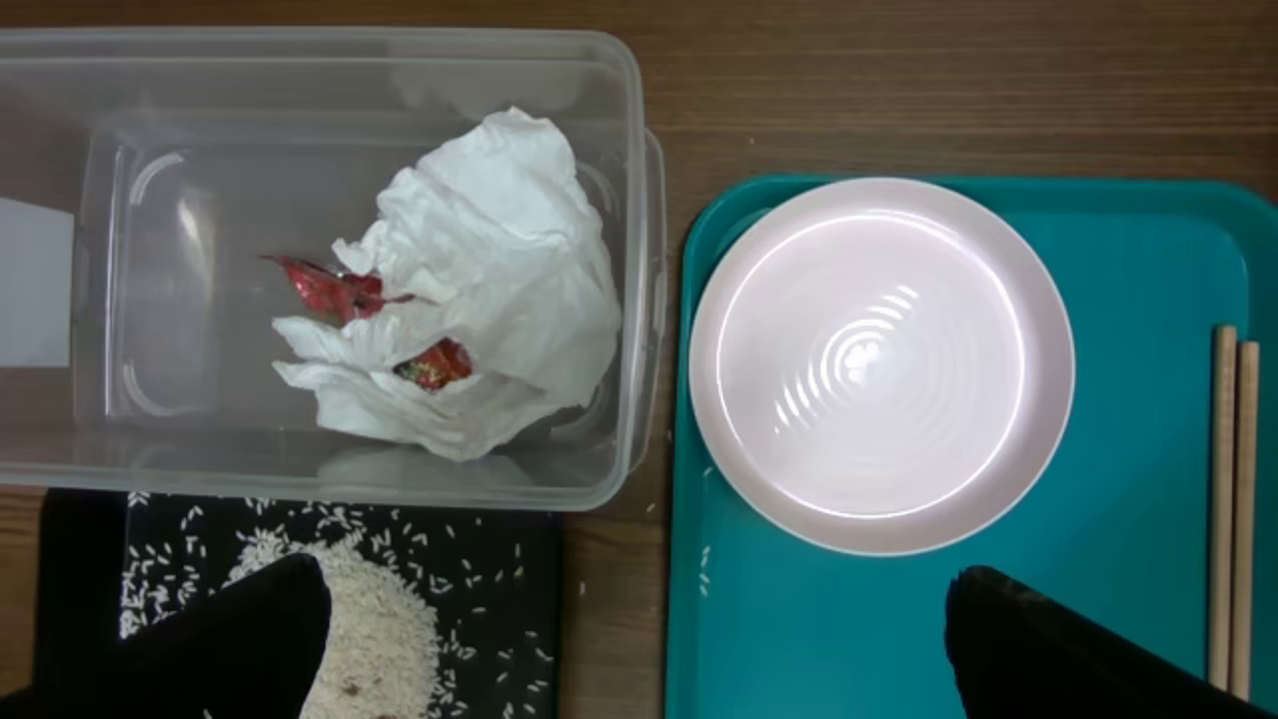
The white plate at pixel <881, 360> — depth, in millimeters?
About 332 millimeters
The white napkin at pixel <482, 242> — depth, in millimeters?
About 324 millimeters
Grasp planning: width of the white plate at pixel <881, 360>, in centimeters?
About 18.5 centimeters
